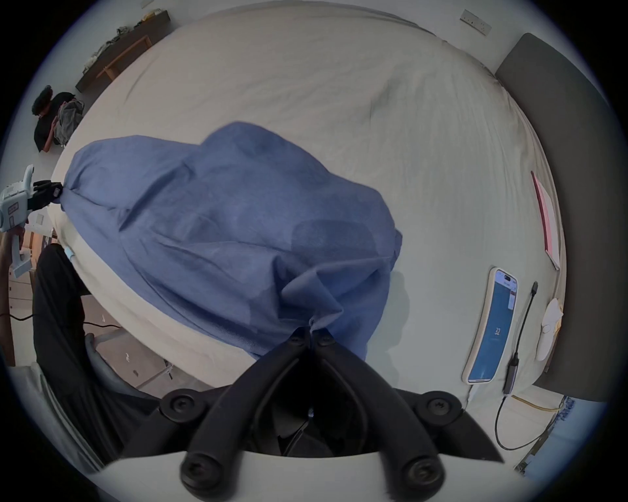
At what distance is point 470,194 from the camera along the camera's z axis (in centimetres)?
18.2

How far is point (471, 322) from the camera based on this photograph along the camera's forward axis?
164mm

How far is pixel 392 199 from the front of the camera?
17.5cm

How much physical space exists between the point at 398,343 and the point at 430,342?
0.135 ft

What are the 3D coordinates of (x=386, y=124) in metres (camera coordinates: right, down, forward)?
(0.091, -0.159, 0.187)

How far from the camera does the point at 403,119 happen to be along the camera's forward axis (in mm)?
190

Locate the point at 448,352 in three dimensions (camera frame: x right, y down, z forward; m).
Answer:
(0.159, 0.120, 0.160)

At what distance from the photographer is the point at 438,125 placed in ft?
0.64

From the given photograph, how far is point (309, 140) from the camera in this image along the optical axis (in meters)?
0.18

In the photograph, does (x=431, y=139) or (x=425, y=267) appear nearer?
(x=425, y=267)

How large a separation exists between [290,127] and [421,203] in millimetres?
169

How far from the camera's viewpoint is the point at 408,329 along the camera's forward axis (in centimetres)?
16.3

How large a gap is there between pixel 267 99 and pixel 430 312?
324 millimetres

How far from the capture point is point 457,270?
169mm

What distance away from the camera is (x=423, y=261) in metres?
0.17

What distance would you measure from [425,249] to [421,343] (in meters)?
0.10

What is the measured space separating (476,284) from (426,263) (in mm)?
88

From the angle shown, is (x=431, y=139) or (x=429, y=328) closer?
(x=429, y=328)

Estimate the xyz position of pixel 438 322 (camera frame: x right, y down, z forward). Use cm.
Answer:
(13.5, 7.7, 16.3)

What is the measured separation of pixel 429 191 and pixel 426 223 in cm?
4.0
